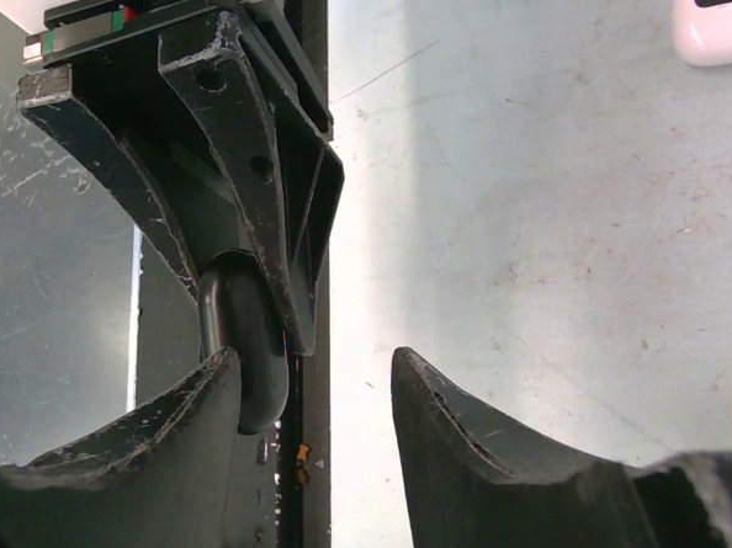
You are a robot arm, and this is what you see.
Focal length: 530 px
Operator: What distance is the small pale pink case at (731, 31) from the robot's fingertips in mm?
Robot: 245
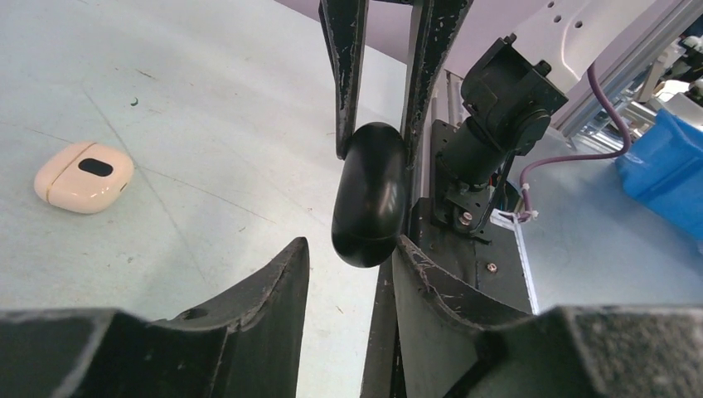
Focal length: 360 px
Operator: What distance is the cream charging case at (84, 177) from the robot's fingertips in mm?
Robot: 188
